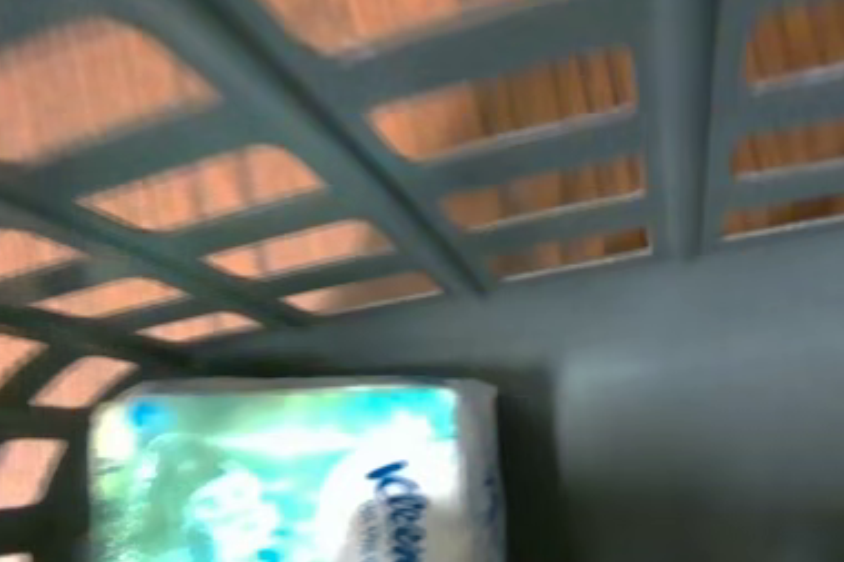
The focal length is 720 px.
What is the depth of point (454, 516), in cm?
11.9
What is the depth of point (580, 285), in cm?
13.4
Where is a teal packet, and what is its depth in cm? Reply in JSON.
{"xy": [296, 503], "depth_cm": 12.5}
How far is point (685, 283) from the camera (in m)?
0.13
